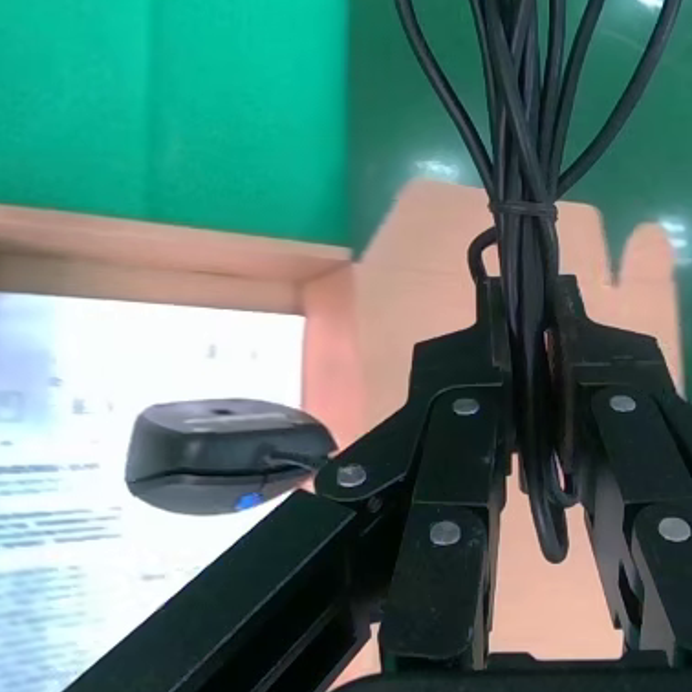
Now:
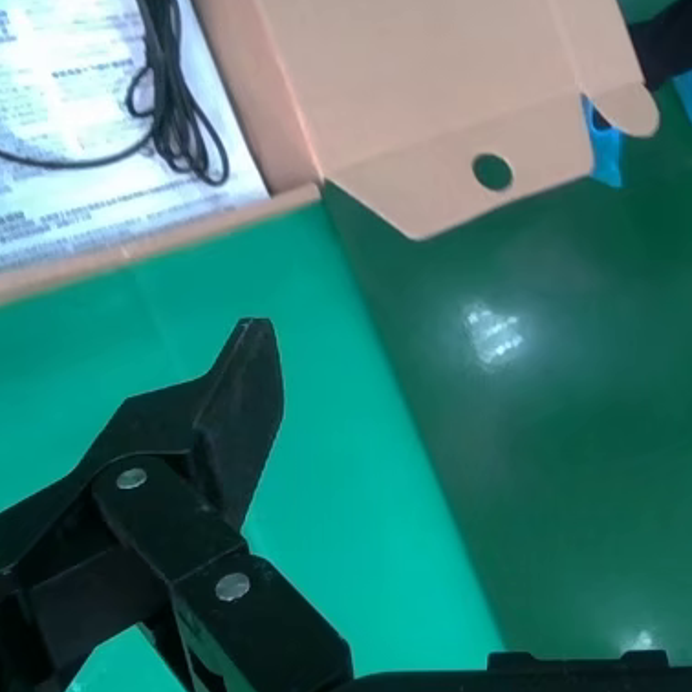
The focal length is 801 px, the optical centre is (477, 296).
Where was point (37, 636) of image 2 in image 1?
on the gripper
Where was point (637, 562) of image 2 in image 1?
out of view
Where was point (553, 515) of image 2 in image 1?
out of view
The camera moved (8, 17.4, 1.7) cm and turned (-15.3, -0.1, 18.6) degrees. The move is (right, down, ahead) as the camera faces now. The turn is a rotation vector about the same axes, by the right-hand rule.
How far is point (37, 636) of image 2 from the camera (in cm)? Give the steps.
Match in image 1: it moves with the camera, so can't triangulate
Depth by eye ≈ 9.1 cm
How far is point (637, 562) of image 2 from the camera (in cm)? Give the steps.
Match in image 1: out of view, so can't triangulate
Depth by eye ≈ 146.4 cm
